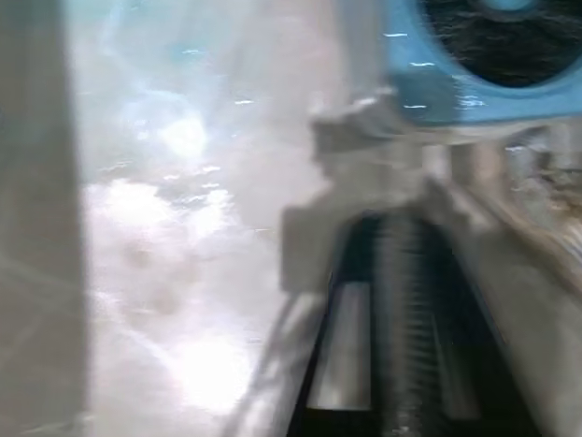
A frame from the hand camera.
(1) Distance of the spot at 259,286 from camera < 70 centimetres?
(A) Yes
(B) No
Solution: (A) Yes
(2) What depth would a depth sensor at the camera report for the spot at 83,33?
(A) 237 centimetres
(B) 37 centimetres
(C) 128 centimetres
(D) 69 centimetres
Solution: (B) 37 centimetres
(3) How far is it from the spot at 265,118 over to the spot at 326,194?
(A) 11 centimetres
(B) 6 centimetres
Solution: (B) 6 centimetres
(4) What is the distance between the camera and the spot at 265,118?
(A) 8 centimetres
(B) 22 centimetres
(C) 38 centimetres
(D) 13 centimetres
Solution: (C) 38 centimetres
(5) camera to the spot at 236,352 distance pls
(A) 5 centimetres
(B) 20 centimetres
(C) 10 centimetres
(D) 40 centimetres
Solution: (D) 40 centimetres
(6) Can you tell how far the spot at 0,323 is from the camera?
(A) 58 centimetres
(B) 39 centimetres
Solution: (B) 39 centimetres
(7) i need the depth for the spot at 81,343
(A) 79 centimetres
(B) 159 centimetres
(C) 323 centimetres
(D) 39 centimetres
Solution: (D) 39 centimetres
